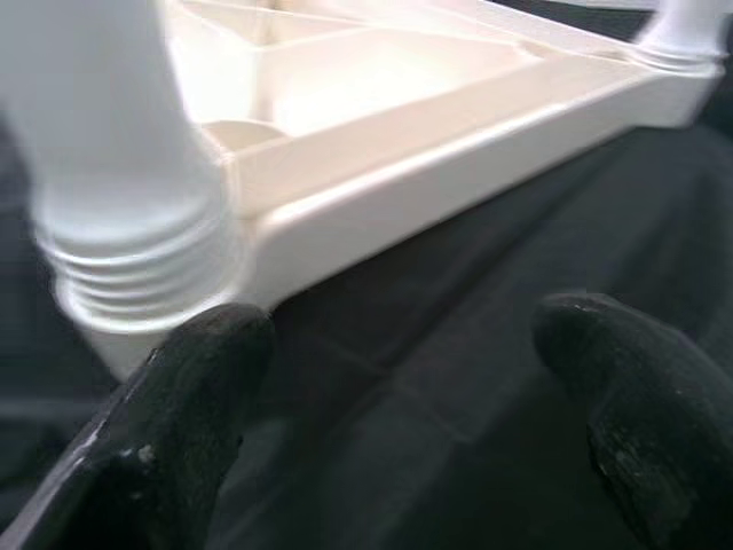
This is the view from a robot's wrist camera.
Q1. closer one? the surface at [124, 320] / the surface at [206, 335]
A1. surface at [206, 335]

Q2. Where along the depth axis is the surface at [699, 354], counting from the camera, in mm? Just the number.
A2. 69

Q3. What's the distance from my viewpoint to the surface at [416, 375], in mm? Just the number.
A3. 166

Q4. Depth reading at the surface at [710, 463], in mm? Just the number.
A4. 58

Q5. Give me the range from the camera to the surface at [299, 204]. (in mm) Just the number.
A5. 141

Q6. How far is the surface at [653, 334] from where the picture was taken, in mm? Just the number.
A6. 75

